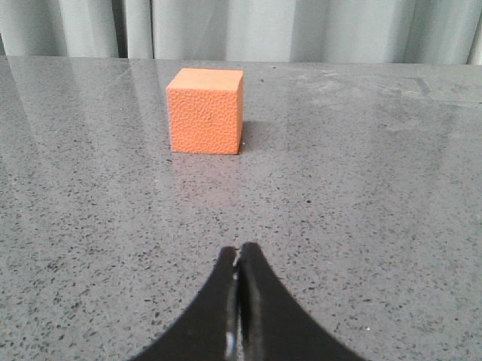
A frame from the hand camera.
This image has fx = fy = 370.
Prompt: If the end effector travels 4 inches straight along where it's pointed, does it stop short of the rough orange foam cube?
Response: yes

Prompt: In which lateral direction, left or right, does the rough orange foam cube sit relative to the gripper?
Response: left

